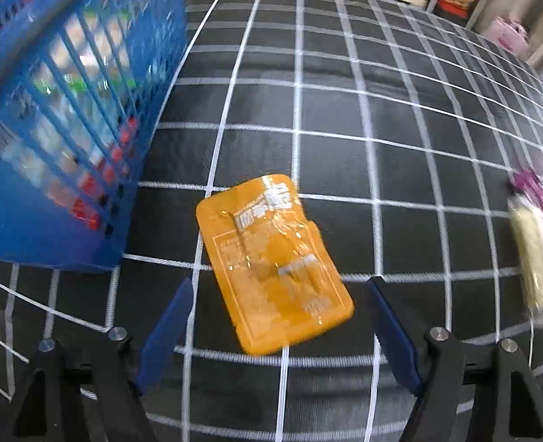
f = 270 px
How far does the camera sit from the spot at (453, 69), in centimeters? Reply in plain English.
The estimated depth of the spot at (453, 69) from the camera is 22 cm.

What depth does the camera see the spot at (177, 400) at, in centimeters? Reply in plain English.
The spot at (177, 400) sits 12 cm from the camera.

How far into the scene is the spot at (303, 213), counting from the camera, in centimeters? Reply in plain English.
Along the camera's viewing axis, the spot at (303, 213) is 15 cm out.

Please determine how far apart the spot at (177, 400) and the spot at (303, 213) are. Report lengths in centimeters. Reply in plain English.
The spot at (177, 400) and the spot at (303, 213) sit about 13 cm from each other.

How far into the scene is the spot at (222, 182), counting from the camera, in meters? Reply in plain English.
The z-distance from the camera to the spot at (222, 182) is 0.16 m.

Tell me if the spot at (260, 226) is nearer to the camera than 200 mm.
yes

